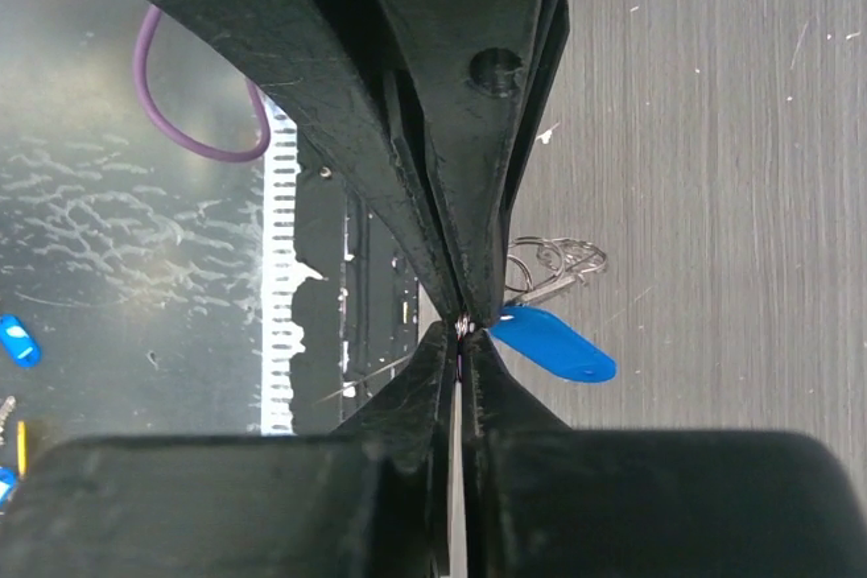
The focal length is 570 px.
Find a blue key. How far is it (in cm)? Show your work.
Location: (17, 341)
Edges: (0, 317), (34, 364)
Size in pixels = √((34 − 0)² + (364 − 317)²) = 58 px
Actual size ≈ 5.0 cm
Depth = focal length × actual size / size in pixels = 570 × 5.0 / 58 = 49.1 cm
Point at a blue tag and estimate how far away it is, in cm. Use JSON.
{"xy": [529, 330], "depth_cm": 15.6}
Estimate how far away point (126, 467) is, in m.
0.03
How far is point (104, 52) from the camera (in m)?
0.48
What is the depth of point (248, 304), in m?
0.47
